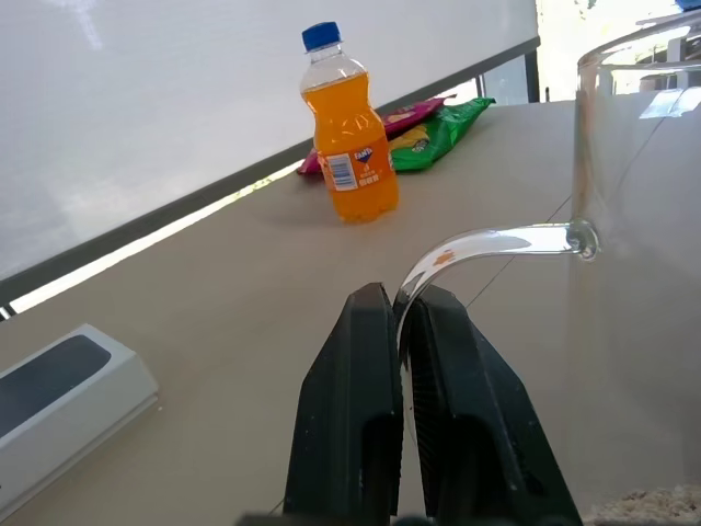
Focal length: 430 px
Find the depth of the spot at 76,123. It's about 54.6 centimeters away.
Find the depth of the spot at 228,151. It's about 69.8 centimeters away.
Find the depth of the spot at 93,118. It's about 55.8 centimeters away.
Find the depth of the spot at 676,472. It's about 13.7 centimeters away.
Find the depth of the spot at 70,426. It's about 21.4 centimeters away.
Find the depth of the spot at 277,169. It's about 76.8 centimeters away.
